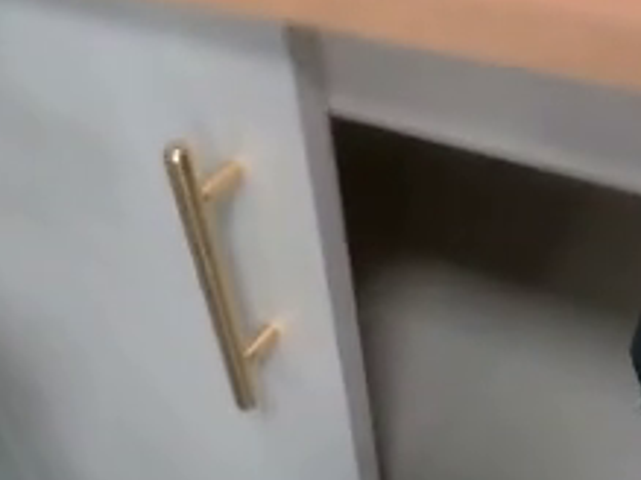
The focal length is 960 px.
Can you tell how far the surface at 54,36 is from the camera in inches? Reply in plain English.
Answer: Measured from the camera, the surface at 54,36 is 16.4 in away.
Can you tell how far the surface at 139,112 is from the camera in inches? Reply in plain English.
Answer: Measured from the camera, the surface at 139,112 is 16.2 in away.
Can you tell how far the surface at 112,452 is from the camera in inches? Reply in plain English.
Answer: Measured from the camera, the surface at 112,452 is 27.7 in away.
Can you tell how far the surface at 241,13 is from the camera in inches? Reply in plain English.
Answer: Measured from the camera, the surface at 241,13 is 12.3 in away.
